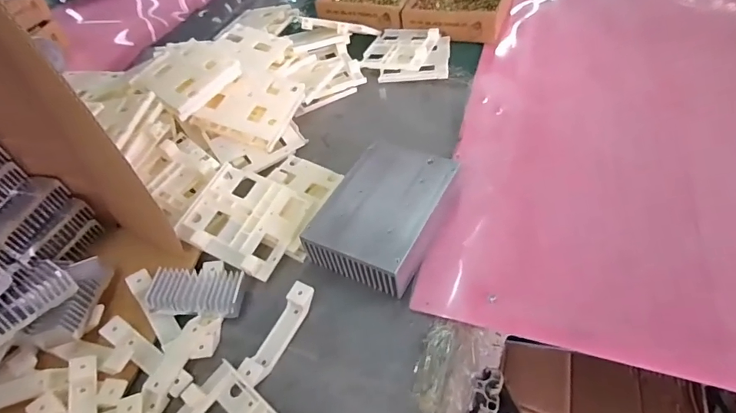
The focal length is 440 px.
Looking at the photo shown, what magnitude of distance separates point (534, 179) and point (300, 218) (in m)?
0.29

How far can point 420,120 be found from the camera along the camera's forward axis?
643 millimetres

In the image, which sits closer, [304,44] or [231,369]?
[231,369]

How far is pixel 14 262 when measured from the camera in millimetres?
479

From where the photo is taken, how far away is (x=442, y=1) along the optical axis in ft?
2.85

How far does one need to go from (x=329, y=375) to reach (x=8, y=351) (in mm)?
331

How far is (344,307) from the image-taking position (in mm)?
464

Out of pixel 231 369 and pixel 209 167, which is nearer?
pixel 231 369

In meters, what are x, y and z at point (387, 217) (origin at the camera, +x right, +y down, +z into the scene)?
(0.021, 0.012, 0.472)

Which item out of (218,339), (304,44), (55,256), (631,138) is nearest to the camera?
(218,339)

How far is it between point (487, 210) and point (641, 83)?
0.37 metres

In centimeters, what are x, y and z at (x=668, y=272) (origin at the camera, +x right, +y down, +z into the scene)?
(31.6, 7.0, 46.1)

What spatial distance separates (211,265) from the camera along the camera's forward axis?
19.37 inches

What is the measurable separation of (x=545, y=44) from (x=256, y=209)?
574 mm

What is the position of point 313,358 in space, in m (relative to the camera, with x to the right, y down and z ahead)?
(-0.054, 0.151, 0.435)

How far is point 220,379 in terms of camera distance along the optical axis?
0.41m

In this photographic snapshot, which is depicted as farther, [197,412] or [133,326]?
[133,326]

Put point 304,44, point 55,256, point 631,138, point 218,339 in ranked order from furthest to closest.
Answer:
point 304,44, point 631,138, point 55,256, point 218,339

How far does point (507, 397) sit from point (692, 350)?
8.59 inches

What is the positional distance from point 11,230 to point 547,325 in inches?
22.74

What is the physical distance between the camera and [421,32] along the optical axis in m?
0.79

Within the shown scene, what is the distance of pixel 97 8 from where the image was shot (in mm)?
1148

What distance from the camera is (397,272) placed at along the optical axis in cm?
43.1
